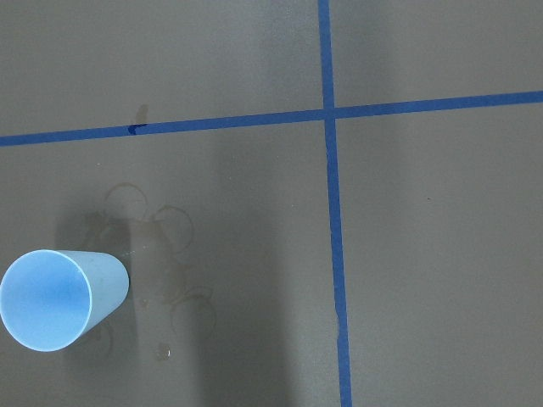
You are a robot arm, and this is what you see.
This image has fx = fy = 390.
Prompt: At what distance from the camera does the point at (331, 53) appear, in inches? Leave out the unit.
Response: 14.2

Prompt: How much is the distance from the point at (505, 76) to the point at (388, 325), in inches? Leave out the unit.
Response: 9.6

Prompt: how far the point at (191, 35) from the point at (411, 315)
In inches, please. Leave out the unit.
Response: 13.0

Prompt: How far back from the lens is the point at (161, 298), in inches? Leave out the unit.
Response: 14.7

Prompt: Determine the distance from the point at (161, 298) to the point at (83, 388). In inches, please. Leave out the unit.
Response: 4.7

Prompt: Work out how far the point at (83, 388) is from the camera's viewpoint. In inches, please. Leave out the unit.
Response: 15.0

